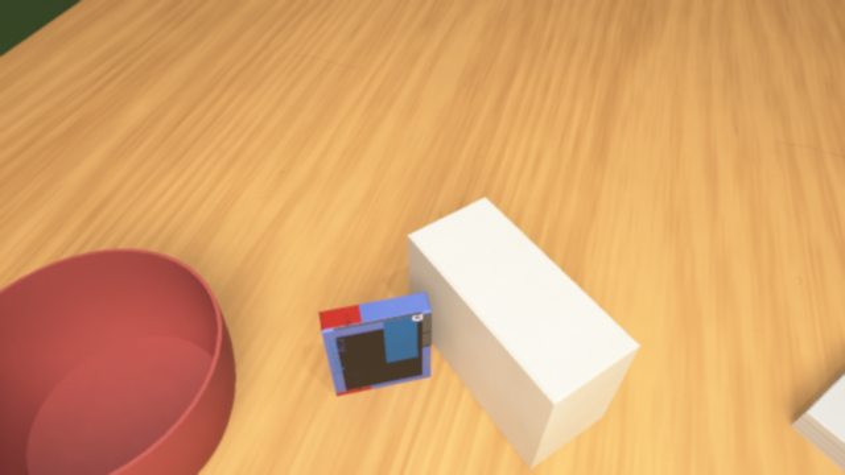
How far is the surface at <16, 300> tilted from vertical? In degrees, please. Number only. 1
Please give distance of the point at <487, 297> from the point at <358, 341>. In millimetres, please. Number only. 54
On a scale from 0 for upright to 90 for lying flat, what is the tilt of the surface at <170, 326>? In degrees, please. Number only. 22
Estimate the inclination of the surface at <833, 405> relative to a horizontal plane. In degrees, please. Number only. 0
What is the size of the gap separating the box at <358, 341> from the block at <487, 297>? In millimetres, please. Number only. 7
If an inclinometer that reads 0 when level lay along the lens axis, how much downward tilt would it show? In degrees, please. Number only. 49
